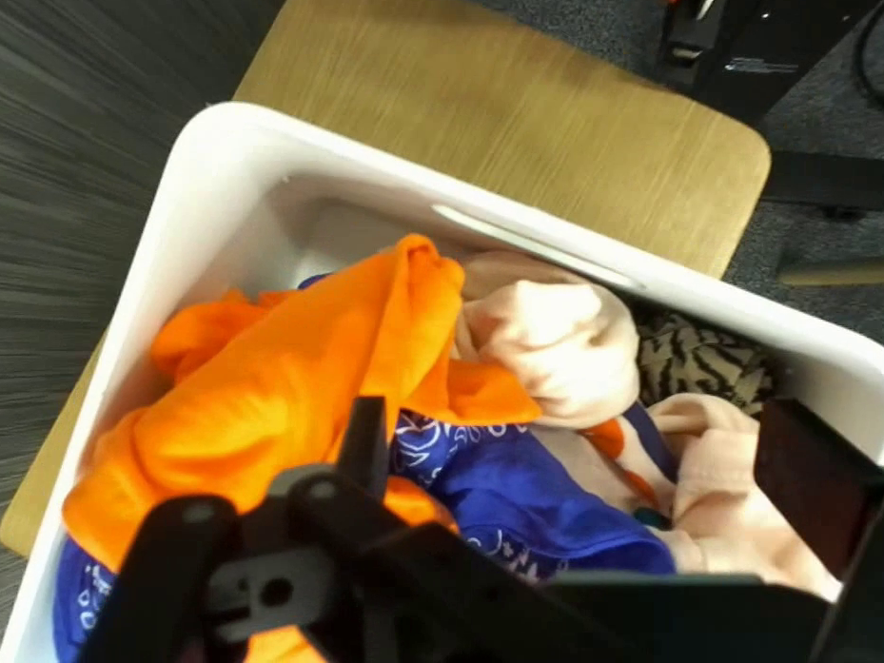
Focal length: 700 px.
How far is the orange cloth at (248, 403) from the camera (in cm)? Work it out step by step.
Physical size ≈ 15.1 cm
Edge pixels: (87, 462), (453, 330)
Size in pixels = √((453 − 87)² + (462 − 330)²) = 389 px
Distance = focal length × physical size ÷ size in pixels = 700 × 15.1 ÷ 389 = 27.2 cm
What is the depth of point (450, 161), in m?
0.426
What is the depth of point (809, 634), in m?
0.085
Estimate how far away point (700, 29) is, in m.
0.355
